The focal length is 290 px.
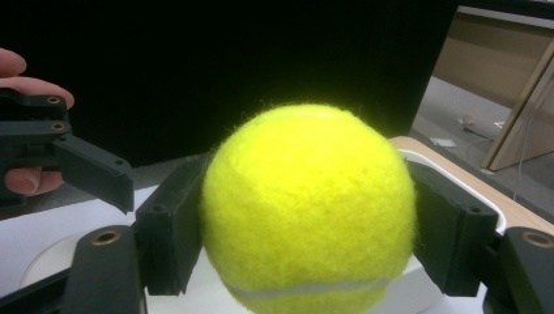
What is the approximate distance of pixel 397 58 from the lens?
43.46 inches

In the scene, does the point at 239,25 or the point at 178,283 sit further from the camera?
the point at 239,25

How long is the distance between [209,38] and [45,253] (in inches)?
28.34

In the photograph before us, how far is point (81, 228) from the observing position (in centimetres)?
28.5

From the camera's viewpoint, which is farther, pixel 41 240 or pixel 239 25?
pixel 239 25

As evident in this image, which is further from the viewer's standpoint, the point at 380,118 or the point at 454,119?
the point at 454,119

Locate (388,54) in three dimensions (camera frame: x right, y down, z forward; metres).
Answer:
(0.431, -0.393, 1.086)

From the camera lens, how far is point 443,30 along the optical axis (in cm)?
105.3

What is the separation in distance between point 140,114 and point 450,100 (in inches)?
90.59

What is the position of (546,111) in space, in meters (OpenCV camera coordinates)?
(1.195, -0.198, 1.248)

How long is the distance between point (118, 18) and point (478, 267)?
2.593 ft

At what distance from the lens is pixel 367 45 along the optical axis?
3.417 ft

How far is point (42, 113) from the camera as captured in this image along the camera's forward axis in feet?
0.450

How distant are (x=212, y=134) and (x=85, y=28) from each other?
479mm

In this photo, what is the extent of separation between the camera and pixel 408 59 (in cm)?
111.3

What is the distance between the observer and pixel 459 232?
0.067 m

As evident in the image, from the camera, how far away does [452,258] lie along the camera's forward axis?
0.068 metres
